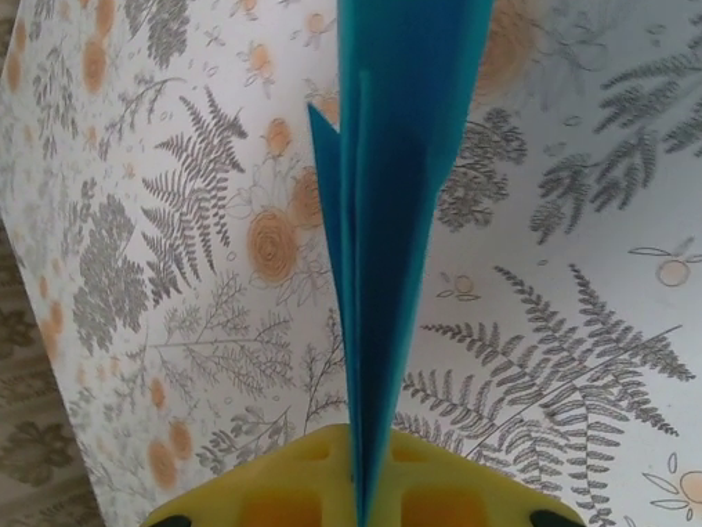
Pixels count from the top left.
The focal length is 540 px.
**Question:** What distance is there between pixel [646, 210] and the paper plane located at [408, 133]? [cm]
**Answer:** I'd say 13 cm.

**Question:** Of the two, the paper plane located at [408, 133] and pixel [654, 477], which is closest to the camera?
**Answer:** The paper plane located at [408, 133] is closest.

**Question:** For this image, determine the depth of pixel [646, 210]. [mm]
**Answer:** The depth is 168 mm.

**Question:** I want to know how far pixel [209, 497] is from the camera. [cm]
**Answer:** 7 cm, roughly.

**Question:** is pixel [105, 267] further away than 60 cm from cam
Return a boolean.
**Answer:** false

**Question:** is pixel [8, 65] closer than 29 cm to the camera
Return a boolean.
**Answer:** false

